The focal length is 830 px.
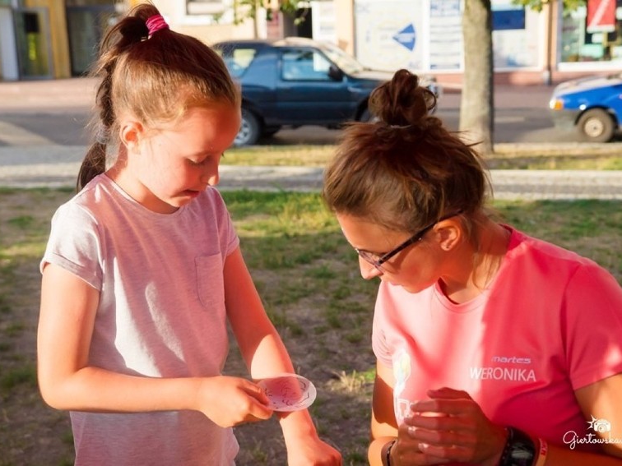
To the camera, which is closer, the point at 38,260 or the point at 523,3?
the point at 38,260

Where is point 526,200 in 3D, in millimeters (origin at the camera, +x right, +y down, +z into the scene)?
(2030, -303, 7867)

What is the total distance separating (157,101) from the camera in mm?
1894

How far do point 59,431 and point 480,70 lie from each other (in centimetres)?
801

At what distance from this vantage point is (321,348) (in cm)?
459

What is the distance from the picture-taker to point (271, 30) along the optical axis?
25.7 metres

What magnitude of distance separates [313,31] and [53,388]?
24.8 meters

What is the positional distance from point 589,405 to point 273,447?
7.03 feet

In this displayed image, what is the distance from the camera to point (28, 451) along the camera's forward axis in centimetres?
365

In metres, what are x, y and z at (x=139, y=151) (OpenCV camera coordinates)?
(-0.40, -0.19, 1.96)

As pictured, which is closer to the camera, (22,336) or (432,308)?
(432,308)

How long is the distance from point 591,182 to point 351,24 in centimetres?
1699

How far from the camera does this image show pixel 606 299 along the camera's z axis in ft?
5.53

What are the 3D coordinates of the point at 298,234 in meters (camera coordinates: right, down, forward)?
(-0.11, 0.01, 6.91)

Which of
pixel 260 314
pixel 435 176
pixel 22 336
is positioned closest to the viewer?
pixel 435 176

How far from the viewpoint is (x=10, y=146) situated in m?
14.3

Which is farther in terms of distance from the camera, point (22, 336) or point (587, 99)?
point (587, 99)

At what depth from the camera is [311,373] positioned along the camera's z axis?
430 centimetres

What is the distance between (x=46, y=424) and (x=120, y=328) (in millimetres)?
2203

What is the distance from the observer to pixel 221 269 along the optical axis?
7.12 ft

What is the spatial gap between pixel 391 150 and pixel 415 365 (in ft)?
1.64

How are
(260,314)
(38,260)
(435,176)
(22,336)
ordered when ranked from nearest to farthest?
1. (435,176)
2. (260,314)
3. (22,336)
4. (38,260)

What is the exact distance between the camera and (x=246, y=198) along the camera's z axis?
8378 millimetres
